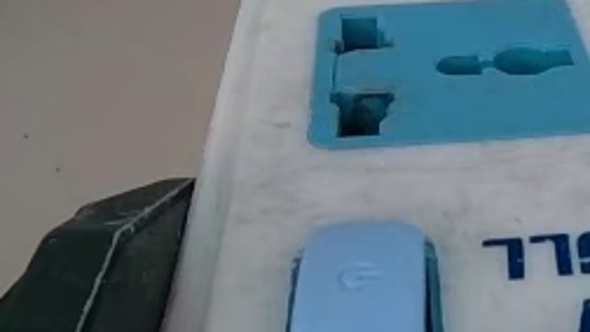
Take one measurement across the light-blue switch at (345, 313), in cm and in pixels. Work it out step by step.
Real span ≈ 1.1 cm
Endpoints: (291, 313), (427, 313)
Apparent span = 427 - 291 = 136 px
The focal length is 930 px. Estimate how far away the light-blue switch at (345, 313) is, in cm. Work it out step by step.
Distance = focal length · real span / apparent span = 930 · 1.1 / 136 = 7.5 cm
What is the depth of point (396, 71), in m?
0.109
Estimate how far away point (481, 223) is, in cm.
8.5
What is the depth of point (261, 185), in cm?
9.3
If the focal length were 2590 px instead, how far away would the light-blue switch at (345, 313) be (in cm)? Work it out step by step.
Distance = focal length · real span / apparent span = 2590 · 1.1 / 136 = 20.9 cm
